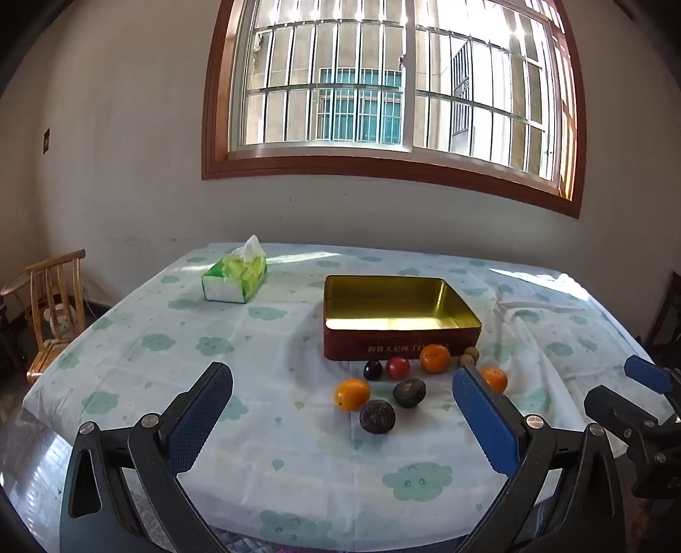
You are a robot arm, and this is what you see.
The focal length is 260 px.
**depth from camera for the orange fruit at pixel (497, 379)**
Roughly 10.9 inches

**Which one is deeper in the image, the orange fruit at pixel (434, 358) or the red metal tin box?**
The red metal tin box

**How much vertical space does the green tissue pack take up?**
Roughly 3.4 inches

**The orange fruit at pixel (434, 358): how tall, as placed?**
Roughly 1.1 inches

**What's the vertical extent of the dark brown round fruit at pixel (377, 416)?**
Roughly 0.9 inches

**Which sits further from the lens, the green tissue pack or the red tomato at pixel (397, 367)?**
The green tissue pack

